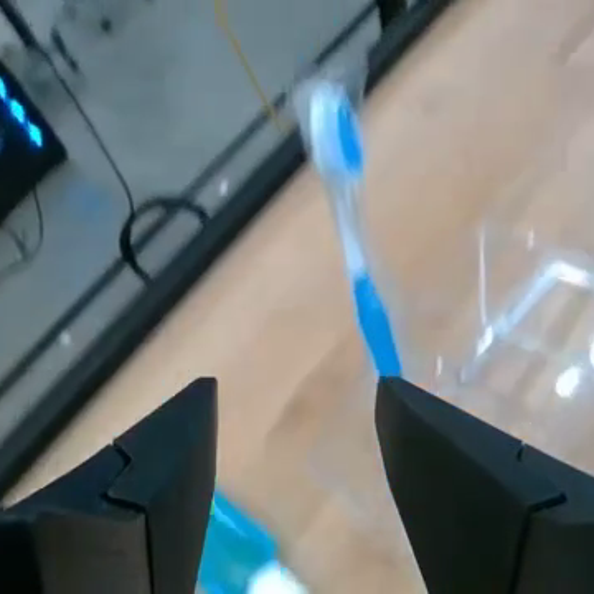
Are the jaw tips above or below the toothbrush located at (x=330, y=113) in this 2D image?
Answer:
Below.
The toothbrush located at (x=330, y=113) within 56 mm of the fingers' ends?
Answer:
No.
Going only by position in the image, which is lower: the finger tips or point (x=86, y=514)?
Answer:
Point (x=86, y=514).
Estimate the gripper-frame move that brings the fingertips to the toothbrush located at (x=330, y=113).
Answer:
Right by 18 mm; up by 54 mm; forward by 91 mm.
